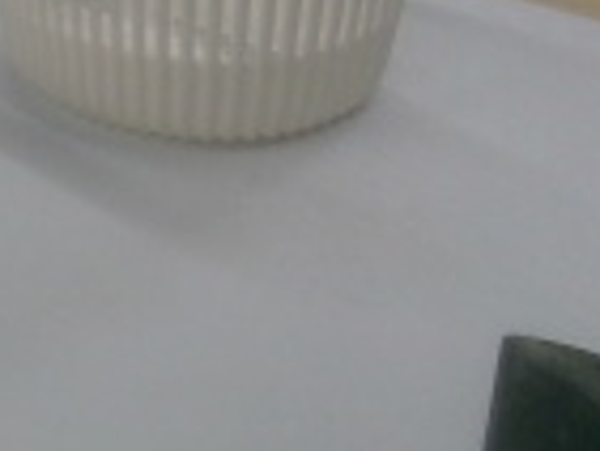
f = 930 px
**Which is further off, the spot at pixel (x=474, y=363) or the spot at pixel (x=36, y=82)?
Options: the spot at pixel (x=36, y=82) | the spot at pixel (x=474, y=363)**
the spot at pixel (x=36, y=82)

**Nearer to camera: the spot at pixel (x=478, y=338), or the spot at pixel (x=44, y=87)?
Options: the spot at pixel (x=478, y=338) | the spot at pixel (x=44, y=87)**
the spot at pixel (x=478, y=338)

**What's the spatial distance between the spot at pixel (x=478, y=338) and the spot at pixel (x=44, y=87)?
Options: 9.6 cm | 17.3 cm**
17.3 cm

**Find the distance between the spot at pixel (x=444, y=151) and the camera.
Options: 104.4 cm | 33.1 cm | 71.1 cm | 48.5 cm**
33.1 cm

